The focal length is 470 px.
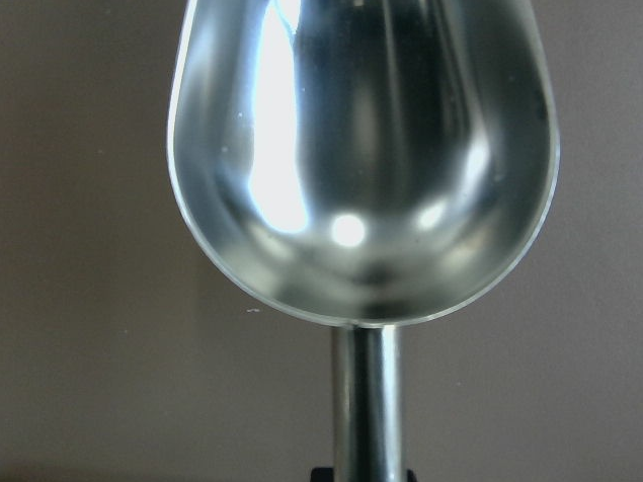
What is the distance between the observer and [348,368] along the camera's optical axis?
116 mm

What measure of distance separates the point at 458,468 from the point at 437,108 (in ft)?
0.540

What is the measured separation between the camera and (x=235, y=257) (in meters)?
0.121

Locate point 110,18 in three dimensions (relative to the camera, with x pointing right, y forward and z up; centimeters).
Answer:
(-9.1, 20.2, 9.6)

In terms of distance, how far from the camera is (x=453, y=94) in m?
0.132

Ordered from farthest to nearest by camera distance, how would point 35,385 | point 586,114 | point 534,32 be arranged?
point 35,385 > point 586,114 > point 534,32

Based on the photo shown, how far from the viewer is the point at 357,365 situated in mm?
116

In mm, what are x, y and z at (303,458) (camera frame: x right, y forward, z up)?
(-8, 215, -100)

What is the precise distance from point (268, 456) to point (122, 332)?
88 millimetres

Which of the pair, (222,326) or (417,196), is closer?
(417,196)

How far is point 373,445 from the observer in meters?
0.113

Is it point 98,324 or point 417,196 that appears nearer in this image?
point 417,196

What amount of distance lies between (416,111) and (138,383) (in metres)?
0.172

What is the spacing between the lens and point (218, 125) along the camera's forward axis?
0.417 ft

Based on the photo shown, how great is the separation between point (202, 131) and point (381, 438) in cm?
9.2

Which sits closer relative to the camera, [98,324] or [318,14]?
[318,14]

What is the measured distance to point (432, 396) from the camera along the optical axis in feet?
0.690

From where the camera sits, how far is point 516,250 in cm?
12.6

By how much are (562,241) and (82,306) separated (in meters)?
0.215

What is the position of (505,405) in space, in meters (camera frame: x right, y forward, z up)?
(0.082, 0.209, -0.074)

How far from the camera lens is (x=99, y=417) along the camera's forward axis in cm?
21.8

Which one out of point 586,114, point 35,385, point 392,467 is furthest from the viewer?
point 35,385

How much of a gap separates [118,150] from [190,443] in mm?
137
